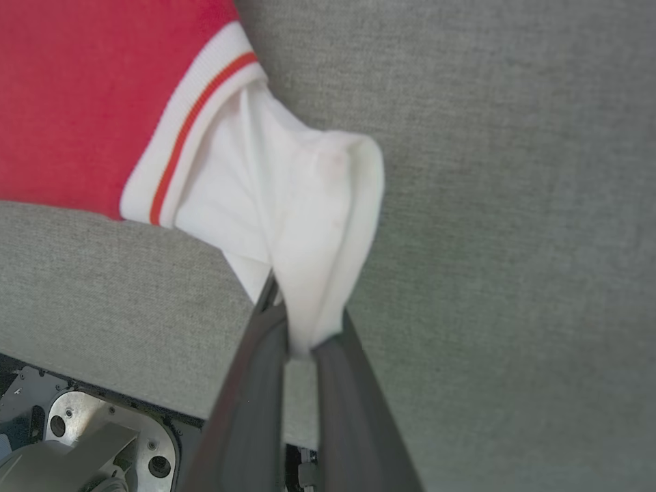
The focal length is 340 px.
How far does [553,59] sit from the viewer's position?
0.112 m

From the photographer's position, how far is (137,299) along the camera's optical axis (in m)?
0.140

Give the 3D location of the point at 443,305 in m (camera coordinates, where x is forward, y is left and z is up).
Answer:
(0.125, -0.041, -0.022)

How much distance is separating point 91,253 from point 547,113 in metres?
0.187

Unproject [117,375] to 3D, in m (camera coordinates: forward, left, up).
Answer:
(0.148, 0.100, -0.062)

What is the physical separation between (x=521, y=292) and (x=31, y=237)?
209 millimetres

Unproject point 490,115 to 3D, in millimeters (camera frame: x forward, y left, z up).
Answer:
(115, -54, 44)

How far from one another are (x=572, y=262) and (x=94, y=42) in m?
0.190

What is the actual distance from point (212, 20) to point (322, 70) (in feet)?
0.132

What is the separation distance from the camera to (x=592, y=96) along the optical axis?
0.112m

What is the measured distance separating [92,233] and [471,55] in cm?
16.6

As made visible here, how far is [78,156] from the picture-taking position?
0.396 ft

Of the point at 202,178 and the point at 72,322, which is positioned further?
the point at 72,322

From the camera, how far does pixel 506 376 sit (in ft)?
0.418

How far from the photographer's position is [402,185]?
0.121 meters

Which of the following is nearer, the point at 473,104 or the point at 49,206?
the point at 473,104

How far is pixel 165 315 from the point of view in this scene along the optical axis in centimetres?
13.9

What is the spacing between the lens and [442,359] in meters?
0.128

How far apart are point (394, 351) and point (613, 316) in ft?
0.248

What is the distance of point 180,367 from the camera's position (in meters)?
0.142

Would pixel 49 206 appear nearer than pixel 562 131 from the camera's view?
No
